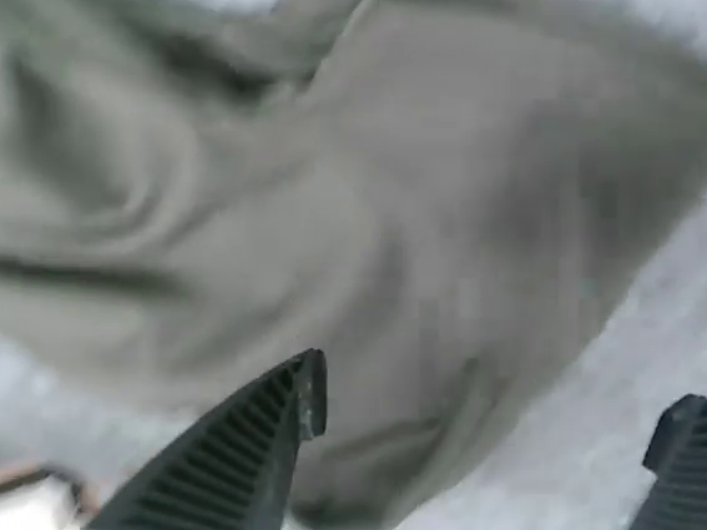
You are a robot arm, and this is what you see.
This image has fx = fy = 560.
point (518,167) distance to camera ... 17.6 cm
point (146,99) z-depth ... 17.6 cm
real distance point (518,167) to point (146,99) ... 11.7 cm
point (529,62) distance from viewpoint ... 16.3 cm
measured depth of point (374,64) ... 16.6 cm
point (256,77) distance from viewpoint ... 17.1 cm
